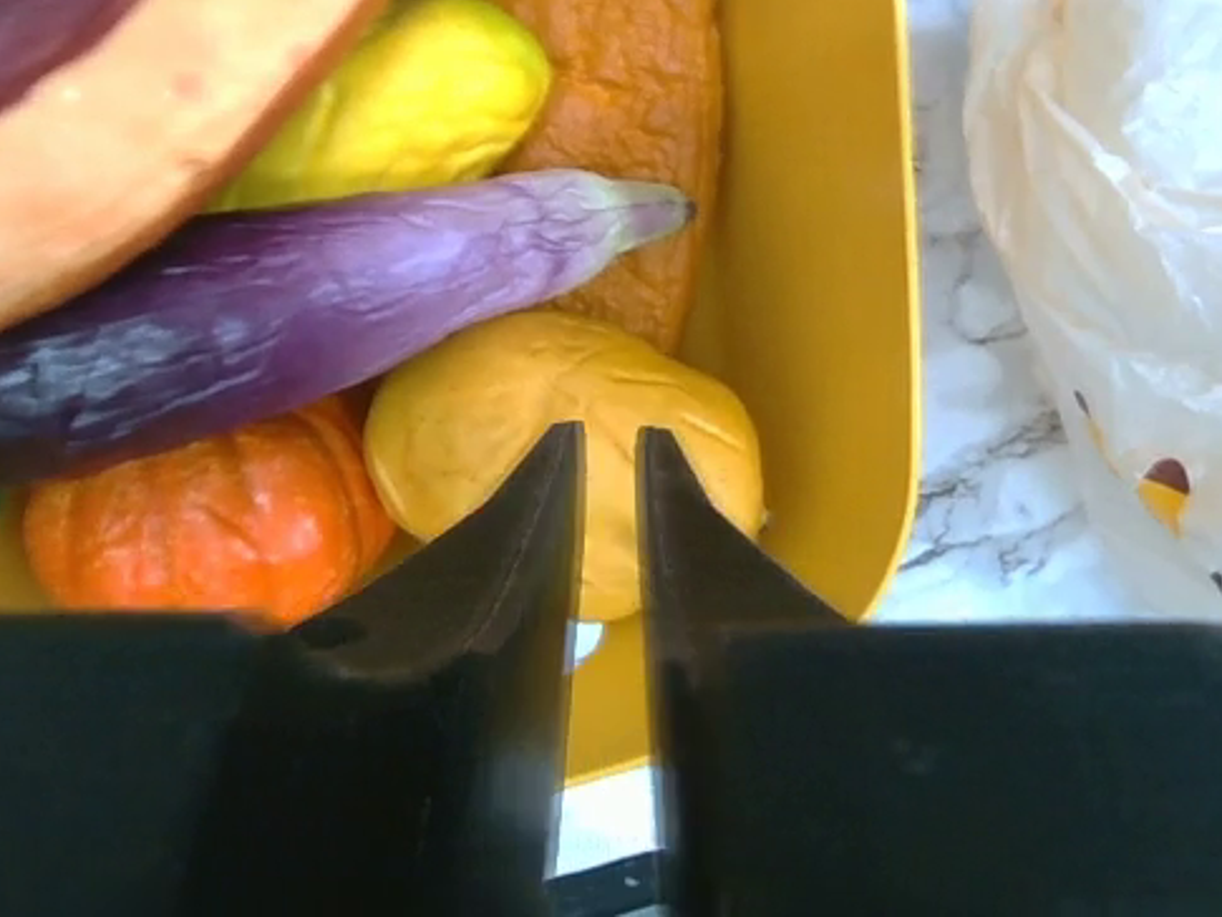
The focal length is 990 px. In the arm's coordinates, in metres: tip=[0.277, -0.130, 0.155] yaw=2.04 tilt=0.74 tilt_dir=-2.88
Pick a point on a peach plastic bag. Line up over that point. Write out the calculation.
Peach plastic bag: pixel (1208, 122)
Going straight down, the gripper lands at: (570, 375)
Offset right in the image ~ 0.104 m
Offset up in the image ~ 0.050 m
Image right, in the arm's axes = (cos(yaw), sin(yaw)) = (cos(2.04), sin(2.04)) = (-0.452, 0.892)
Image up, in the arm's axes = (-sin(yaw), cos(yaw)) = (-0.892, -0.452)
Move = offset right * image right + offset up * image up = 0.104 * (-0.452, 0.892) + 0.050 * (-0.892, -0.452) = (-0.092, 0.070) m
Goal = tip + move = (0.277, -0.130) + (-0.092, 0.070) = (0.185, -0.060) m
Distance to move = sqrt((-0.092)**2 + 0.070**2) = 0.116 m
Lined up already (within 0.02 m)? 0.116 >= 0.02, so no
